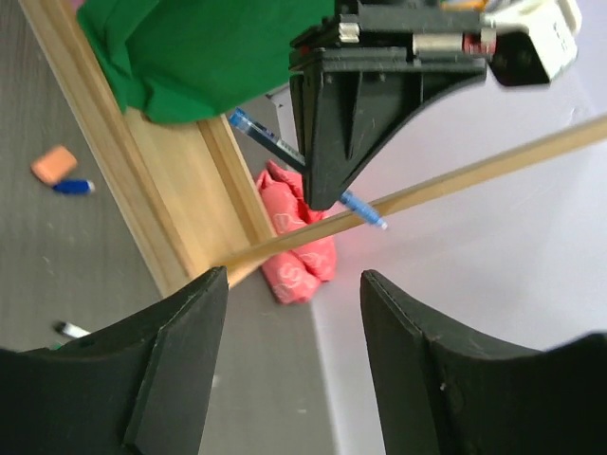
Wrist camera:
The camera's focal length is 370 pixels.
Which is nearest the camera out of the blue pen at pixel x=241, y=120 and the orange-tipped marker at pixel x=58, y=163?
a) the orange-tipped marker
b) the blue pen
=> b)
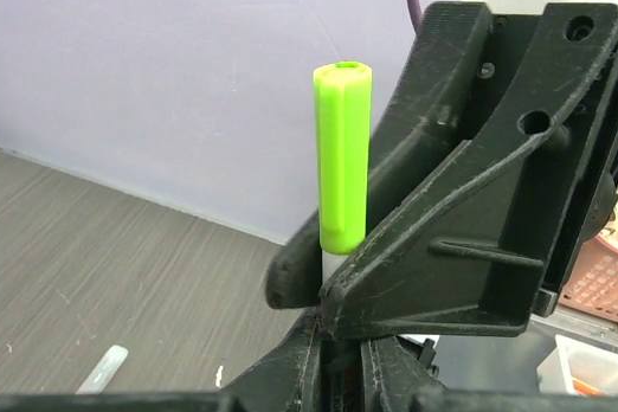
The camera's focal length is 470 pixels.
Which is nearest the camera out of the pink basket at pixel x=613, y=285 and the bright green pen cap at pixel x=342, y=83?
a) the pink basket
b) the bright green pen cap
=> b)
